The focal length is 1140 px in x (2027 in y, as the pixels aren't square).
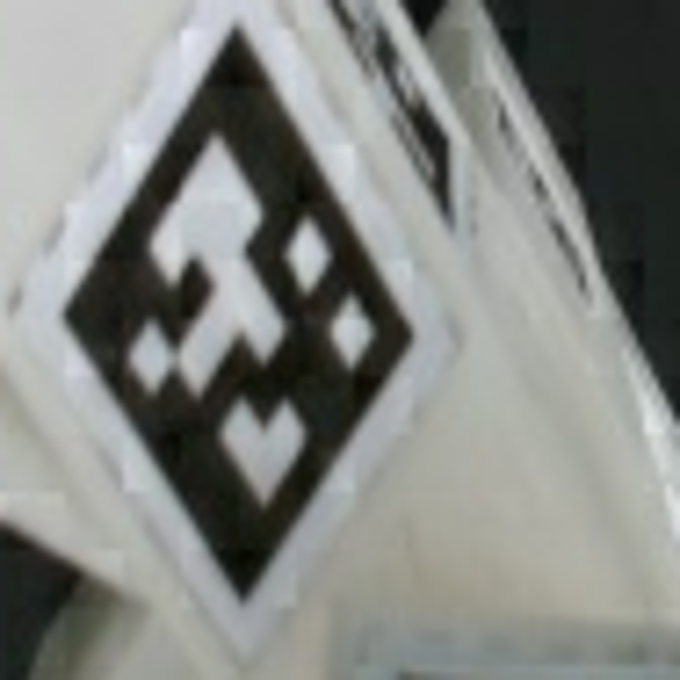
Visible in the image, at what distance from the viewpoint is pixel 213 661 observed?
99 millimetres

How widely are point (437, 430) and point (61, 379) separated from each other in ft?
0.099

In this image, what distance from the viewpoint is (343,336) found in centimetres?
9.3

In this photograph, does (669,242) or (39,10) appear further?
(669,242)

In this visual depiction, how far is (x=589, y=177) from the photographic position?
19.1cm

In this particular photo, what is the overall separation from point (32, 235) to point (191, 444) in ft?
0.050

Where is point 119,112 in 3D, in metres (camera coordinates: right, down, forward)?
(-0.017, -0.010, 0.090)

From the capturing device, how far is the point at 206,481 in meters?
0.096

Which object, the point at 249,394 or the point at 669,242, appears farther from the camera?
the point at 669,242

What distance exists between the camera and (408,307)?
92 mm

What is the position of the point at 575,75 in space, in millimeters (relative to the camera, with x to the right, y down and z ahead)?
(39, -25, 187)

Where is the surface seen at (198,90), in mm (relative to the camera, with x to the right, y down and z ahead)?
(-11, -11, 90)

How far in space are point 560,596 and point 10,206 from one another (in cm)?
4.8

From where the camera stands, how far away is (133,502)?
9.7cm

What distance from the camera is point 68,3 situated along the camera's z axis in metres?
0.089

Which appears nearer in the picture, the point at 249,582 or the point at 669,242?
the point at 249,582

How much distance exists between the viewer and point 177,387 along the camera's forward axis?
0.310 ft

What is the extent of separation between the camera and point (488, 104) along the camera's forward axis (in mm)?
160

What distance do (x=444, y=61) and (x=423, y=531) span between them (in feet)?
0.275
